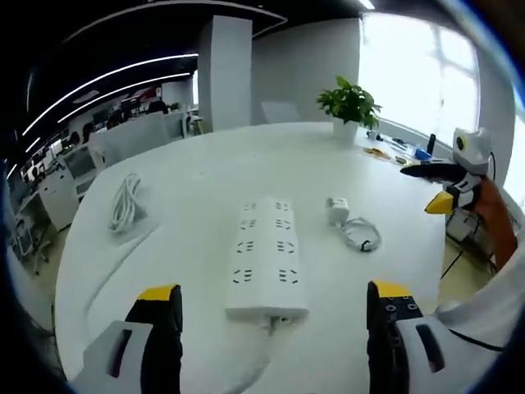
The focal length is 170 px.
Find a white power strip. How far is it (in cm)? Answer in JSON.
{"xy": [265, 279], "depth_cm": 17.9}
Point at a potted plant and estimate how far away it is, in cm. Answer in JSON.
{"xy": [349, 104], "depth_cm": 69.6}
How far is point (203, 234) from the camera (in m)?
0.275
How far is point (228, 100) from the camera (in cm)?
226.2
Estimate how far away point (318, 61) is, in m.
1.834
